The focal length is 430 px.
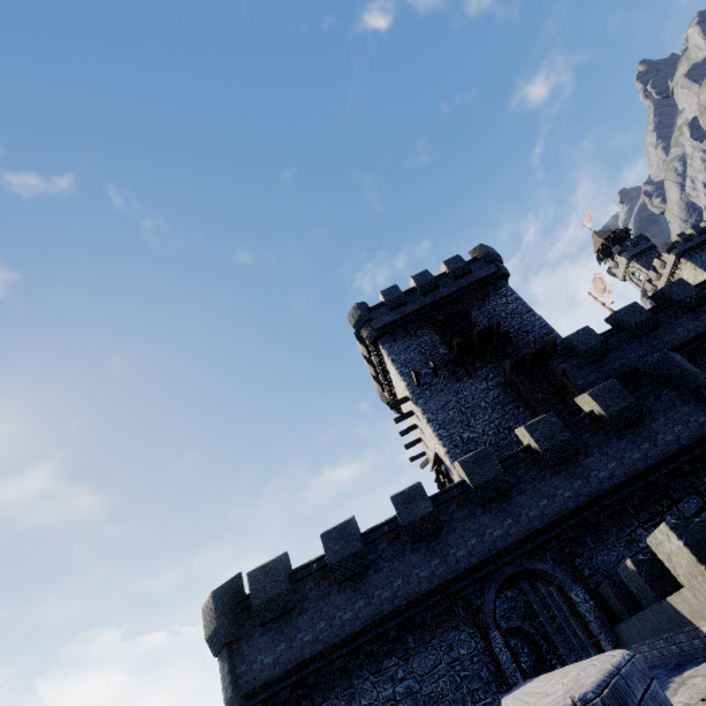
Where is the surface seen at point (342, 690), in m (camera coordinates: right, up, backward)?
(-0.27, -11.03, -14.46)

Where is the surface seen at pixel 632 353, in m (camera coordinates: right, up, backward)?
(14.28, 0.00, -21.06)

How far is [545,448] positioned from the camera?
1624 cm

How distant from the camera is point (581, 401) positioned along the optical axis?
1775 centimetres

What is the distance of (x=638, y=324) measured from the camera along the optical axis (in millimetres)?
21394

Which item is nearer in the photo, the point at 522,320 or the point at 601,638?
the point at 601,638

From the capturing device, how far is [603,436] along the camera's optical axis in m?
16.4

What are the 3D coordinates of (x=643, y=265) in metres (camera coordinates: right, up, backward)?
(50.08, 14.98, -70.60)

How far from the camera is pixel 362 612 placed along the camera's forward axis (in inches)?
598

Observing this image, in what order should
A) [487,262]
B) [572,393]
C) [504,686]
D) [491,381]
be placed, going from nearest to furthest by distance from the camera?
[504,686], [572,393], [491,381], [487,262]

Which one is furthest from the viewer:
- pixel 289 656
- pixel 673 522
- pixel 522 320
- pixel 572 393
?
pixel 522 320

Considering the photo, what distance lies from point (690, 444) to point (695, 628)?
9.50 m

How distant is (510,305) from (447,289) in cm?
438

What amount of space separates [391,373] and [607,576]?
17342 mm

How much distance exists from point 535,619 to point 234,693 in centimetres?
2224

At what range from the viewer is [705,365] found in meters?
20.2

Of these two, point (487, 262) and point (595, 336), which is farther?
point (487, 262)

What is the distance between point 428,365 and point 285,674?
17008mm

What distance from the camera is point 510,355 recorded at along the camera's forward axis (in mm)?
25527

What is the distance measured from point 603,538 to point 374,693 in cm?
919

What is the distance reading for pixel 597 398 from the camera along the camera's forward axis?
1681 cm

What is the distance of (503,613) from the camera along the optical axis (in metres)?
29.2

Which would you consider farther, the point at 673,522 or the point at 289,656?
the point at 289,656
